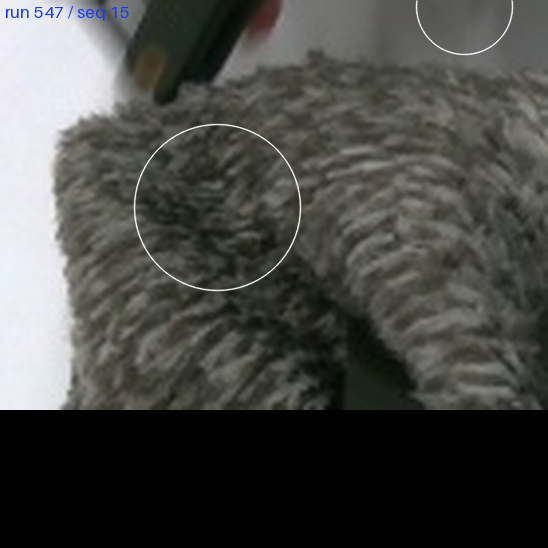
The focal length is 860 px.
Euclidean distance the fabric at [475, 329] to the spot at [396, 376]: 9 millimetres
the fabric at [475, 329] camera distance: 78 millimetres
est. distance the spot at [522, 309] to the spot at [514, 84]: 27 millimetres
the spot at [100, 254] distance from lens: 101 millimetres
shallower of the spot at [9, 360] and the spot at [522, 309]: The spot at [522, 309]
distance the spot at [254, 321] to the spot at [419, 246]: 21 millimetres
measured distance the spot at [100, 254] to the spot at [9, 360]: 91 millimetres
